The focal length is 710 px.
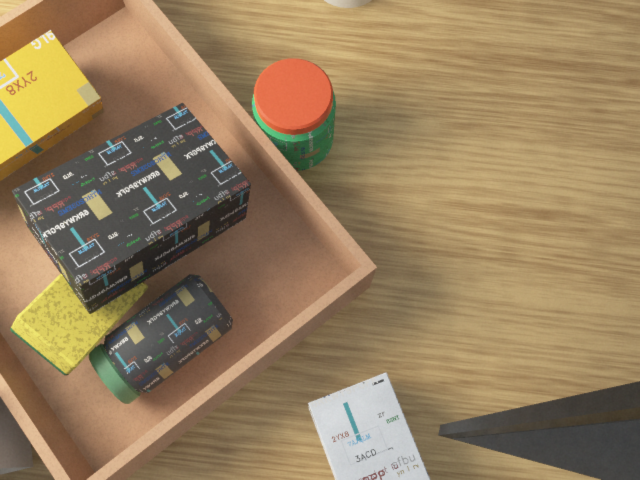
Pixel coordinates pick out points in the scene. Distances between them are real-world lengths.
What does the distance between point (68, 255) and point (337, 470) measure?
0.266 metres

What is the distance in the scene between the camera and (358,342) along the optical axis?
650mm

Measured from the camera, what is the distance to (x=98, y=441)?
24.39 inches

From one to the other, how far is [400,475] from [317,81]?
0.336m

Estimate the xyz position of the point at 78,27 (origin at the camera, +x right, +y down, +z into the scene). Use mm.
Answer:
(-246, -216, 724)

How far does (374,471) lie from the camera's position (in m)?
0.561

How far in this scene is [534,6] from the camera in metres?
0.756

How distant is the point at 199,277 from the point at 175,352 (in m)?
0.067

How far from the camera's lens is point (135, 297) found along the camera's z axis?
0.604 m

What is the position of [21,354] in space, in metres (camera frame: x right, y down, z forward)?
(-0.269, 0.103, 0.640)

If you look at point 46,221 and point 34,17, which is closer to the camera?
point 46,221

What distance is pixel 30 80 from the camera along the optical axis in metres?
0.603

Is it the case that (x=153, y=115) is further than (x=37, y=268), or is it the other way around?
(x=153, y=115)

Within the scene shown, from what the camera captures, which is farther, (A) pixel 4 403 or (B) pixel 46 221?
(A) pixel 4 403

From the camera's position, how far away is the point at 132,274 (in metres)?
0.568

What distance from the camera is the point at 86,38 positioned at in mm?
734

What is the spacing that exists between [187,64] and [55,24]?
0.481ft

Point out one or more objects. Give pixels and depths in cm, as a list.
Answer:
- jar [296,110]: 61.3 cm
- box [134,205]: 55.9 cm
